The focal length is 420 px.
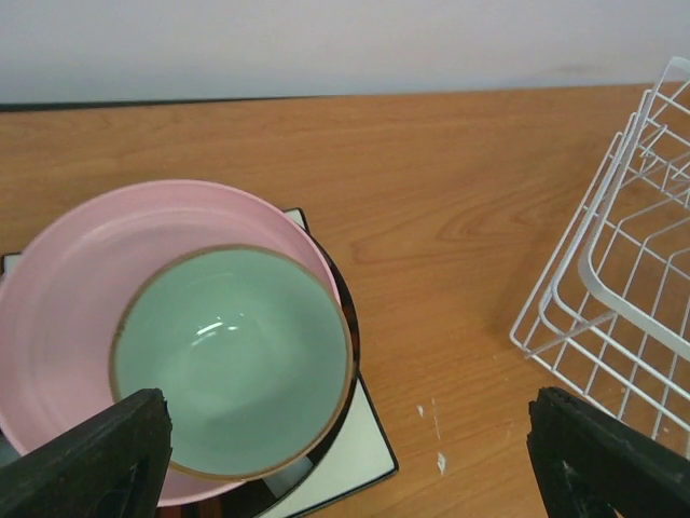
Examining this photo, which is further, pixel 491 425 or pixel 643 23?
pixel 643 23

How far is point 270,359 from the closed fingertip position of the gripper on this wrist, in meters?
0.162

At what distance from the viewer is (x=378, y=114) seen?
1.569ft

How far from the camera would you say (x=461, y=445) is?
31.5 cm

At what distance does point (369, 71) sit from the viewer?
0.483 m

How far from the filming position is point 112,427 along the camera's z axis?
7.3 centimetres

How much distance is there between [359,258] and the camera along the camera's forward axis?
377 millimetres

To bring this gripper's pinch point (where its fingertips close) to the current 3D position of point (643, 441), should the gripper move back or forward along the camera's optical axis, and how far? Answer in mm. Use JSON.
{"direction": "back", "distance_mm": 29}

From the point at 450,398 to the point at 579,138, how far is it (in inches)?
16.19

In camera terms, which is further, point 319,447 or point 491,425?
point 491,425

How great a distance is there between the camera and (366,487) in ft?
0.868

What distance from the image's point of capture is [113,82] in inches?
15.90

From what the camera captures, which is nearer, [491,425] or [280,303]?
[280,303]

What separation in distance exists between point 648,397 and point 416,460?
211 millimetres

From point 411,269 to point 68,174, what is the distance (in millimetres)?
306

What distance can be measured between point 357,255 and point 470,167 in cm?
18.7

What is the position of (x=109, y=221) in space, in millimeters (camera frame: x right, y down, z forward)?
(-154, -25, 277)

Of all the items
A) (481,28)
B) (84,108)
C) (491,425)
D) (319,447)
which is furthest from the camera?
(481,28)

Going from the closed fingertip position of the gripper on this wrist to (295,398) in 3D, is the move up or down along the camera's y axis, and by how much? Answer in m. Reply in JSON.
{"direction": "down", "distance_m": 0.042}

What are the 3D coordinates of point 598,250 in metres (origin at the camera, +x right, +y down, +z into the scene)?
(0.278, -0.010, 0.452)

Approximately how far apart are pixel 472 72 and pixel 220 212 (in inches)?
15.79

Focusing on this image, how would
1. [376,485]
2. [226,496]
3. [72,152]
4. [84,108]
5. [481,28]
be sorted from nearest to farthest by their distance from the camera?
[226,496] < [376,485] < [72,152] < [84,108] < [481,28]

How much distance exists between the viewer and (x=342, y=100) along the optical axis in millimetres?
475

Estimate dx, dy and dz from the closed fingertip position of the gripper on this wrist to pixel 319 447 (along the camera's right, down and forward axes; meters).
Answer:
(-0.014, 0.076, 0.155)

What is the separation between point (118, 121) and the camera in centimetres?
38.9

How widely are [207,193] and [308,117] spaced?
19.5cm

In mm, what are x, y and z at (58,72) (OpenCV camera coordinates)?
(-258, -171, 380)
